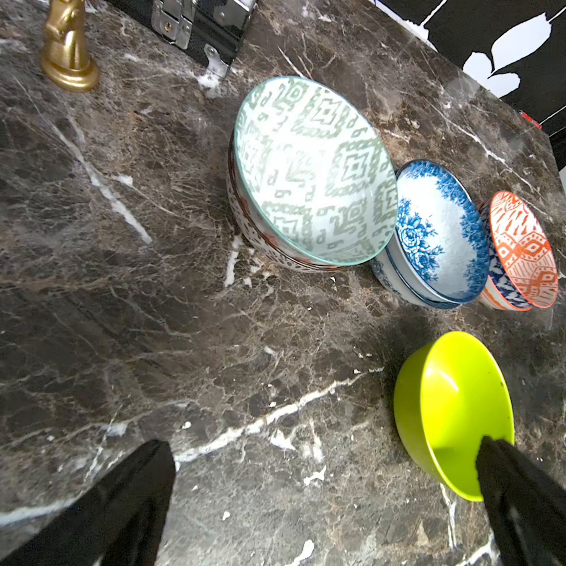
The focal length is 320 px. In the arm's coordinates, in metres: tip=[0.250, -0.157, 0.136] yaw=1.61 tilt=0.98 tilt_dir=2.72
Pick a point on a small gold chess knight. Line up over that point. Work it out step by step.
Small gold chess knight: at (67, 63)
Where the gripper would land: (213, 432)
Offset right in the image ≈ -0.112 m
Offset up in the image ≈ 0.188 m
Image right, in the arm's axes = (cos(yaw), sin(yaw)) = (cos(1.61), sin(1.61)) = (-0.039, 0.999)
Image up, in the arm's axes = (-sin(yaw), cos(yaw)) = (-0.999, -0.039)
Move = offset right × image right + offset up × image up = -0.112 × (-0.039, 0.999) + 0.188 × (-0.999, -0.039) = (-0.183, -0.119) m
Target = tip + move = (0.250, -0.157) + (-0.183, -0.119) = (0.067, -0.276) m
Length of the move = √((-0.183)² + (-0.119)²) = 0.218 m
Lined up to begin with (within 0.02 m)? 0.218 ≥ 0.02, so no
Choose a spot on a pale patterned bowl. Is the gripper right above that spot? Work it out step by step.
Pale patterned bowl: at (312, 158)
Where the gripper would land: (213, 432)
Offset right in the image ≈ 0.041 m
Offset up in the image ≈ 0.178 m
Image right, in the arm's axes = (cos(yaw), sin(yaw)) = (cos(1.61), sin(1.61)) = (-0.039, 0.999)
Image up, in the arm's axes = (-sin(yaw), cos(yaw)) = (-0.999, -0.039)
Move = offset right × image right + offset up × image up = 0.041 × (-0.039, 0.999) + 0.178 × (-0.999, -0.039) = (-0.179, 0.034) m
Target = tip + move = (0.250, -0.157) + (-0.179, 0.034) = (0.071, -0.123) m
Length of the move = √((-0.179)² + 0.034²) = 0.182 m
Lined up (within 0.02 m)? 0.182 ≥ 0.02, so no
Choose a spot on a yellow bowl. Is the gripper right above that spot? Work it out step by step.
Yellow bowl: at (451, 399)
Where the gripper would land: (213, 432)
Offset right in the image ≈ 0.204 m
Offset up in the image ≈ 0.017 m
Image right, in the arm's axes = (cos(yaw), sin(yaw)) = (cos(1.61), sin(1.61)) = (-0.039, 0.999)
Image up, in the arm's axes = (-sin(yaw), cos(yaw)) = (-0.999, -0.039)
Move = offset right × image right + offset up × image up = 0.204 × (-0.039, 0.999) + 0.017 × (-0.999, -0.039) = (-0.025, 0.203) m
Target = tip + move = (0.250, -0.157) + (-0.025, 0.203) = (0.225, 0.046) m
Length of the move = √((-0.025)² + 0.203²) = 0.205 m
Lined up (within 0.02 m)? 0.205 ≥ 0.02, so no
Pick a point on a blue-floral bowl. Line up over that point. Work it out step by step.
Blue-floral bowl: at (444, 238)
Where the gripper would land: (213, 432)
Offset right in the image ≈ 0.188 m
Offset up in the image ≈ 0.153 m
Image right, in the arm's axes = (cos(yaw), sin(yaw)) = (cos(1.61), sin(1.61)) = (-0.039, 0.999)
Image up, in the arm's axes = (-sin(yaw), cos(yaw)) = (-0.999, -0.039)
Move = offset right × image right + offset up × image up = 0.188 × (-0.039, 0.999) + 0.153 × (-0.999, -0.039) = (-0.160, 0.182) m
Target = tip + move = (0.250, -0.157) + (-0.160, 0.182) = (0.090, 0.025) m
Length of the move = √((-0.160)² + 0.182²) = 0.242 m
Lined up to begin with (within 0.02 m)? 0.242 ≥ 0.02, so no
